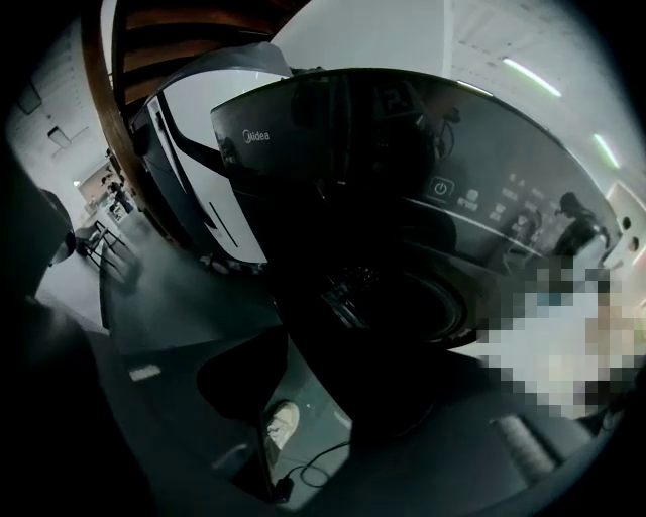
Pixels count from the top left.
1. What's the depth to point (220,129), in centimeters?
15.2 cm
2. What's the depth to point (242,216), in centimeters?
51.2 cm
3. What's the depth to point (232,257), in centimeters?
73.6 cm
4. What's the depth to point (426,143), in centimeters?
7.8 cm
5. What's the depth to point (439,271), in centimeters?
14.6 cm
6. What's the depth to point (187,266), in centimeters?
101.1 cm
